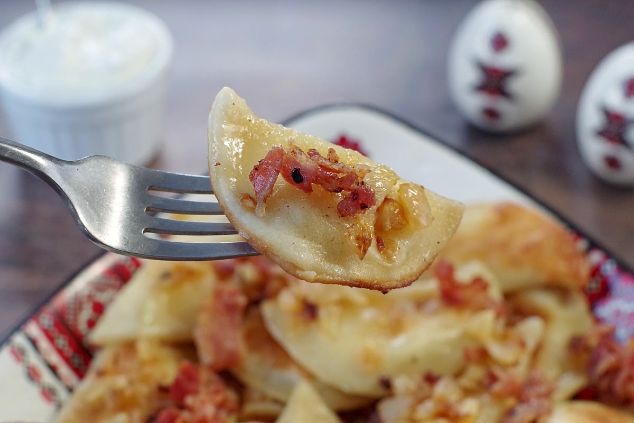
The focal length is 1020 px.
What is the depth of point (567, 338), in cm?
41.0
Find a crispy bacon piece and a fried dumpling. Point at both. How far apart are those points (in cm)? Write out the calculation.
Crispy bacon piece: at (311, 176), depth ≈ 27.7 cm
Fried dumpling: at (323, 203), depth ≈ 28.8 cm
Offset in the image plane ≈ 0.8 cm
Depth offset = 28.8 - 27.7 = 1.1 cm
Straight-line distance = √(offset in the image plane² + depth offset²) = √(0.8² + 1.1²) = 1.4 cm
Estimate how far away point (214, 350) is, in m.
0.38
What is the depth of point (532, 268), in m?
0.42
